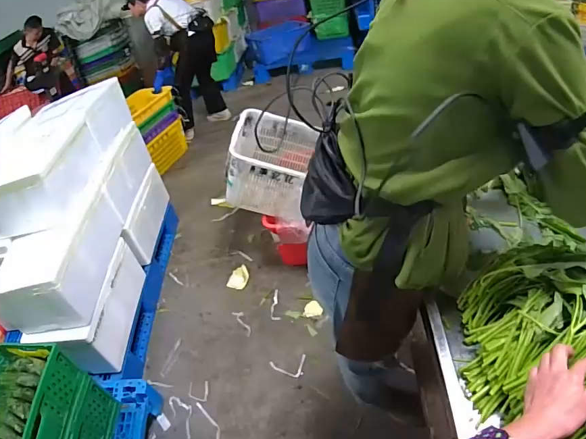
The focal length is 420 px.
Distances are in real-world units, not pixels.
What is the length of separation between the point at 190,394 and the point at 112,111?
4.536 ft

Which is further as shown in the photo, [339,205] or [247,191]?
[247,191]

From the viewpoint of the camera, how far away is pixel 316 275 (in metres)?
0.79

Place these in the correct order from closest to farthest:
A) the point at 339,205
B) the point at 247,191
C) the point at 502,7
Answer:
the point at 502,7 < the point at 339,205 < the point at 247,191

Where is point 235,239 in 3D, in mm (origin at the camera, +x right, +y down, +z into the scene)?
(-327, 108, 2331)

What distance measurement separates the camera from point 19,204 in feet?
4.60

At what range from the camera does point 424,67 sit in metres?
0.49

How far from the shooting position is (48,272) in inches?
53.01

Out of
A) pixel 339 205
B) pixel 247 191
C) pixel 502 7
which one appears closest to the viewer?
pixel 502 7

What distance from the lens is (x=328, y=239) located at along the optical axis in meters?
0.72

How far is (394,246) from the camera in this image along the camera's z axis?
63.2 cm

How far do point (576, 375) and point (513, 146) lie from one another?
0.33 meters

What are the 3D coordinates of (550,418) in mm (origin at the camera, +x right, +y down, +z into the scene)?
(267, 209, 338)

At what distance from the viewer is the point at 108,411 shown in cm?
138.9

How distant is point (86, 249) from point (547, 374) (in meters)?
1.65

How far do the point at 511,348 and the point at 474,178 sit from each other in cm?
26.8

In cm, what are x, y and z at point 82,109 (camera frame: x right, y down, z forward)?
(-98.1, -51.9, 169.6)

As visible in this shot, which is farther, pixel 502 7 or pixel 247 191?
pixel 247 191

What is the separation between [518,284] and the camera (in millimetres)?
653

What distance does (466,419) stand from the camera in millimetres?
549

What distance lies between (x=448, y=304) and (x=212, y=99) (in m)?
3.44

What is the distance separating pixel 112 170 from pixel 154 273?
0.60 meters
